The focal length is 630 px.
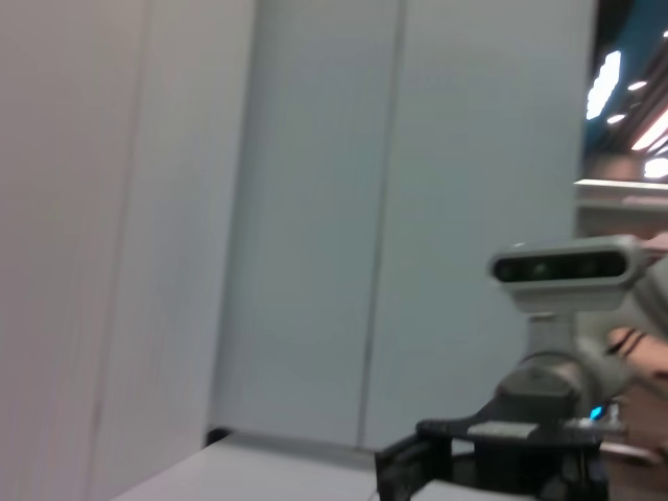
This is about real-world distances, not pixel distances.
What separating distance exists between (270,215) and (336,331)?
25.6cm

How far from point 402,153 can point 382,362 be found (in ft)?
1.243

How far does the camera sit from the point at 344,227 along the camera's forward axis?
1184 millimetres

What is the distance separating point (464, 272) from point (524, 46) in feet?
1.310

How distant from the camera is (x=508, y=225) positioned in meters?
1.088

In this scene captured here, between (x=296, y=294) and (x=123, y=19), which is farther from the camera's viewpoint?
(x=296, y=294)

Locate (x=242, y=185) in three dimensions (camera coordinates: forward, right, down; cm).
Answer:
(123.8, -16.4, -13.3)

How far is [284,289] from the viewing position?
1.213 meters

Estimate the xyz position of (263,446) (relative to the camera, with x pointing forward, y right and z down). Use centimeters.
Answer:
(117.8, -11.7, 35.6)

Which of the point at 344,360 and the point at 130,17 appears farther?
the point at 344,360

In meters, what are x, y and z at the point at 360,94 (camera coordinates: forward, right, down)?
(1.181, 0.062, -0.295)

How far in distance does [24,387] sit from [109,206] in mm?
256

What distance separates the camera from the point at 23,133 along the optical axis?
72.0cm

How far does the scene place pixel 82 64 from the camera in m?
0.791

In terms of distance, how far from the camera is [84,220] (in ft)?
2.708

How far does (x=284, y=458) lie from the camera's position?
3.639 ft

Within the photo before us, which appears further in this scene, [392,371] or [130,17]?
[392,371]

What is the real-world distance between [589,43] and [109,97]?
770 millimetres

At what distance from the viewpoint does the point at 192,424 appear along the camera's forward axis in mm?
1153

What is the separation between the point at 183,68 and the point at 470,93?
48.7cm

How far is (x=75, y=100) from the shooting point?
0.790 meters
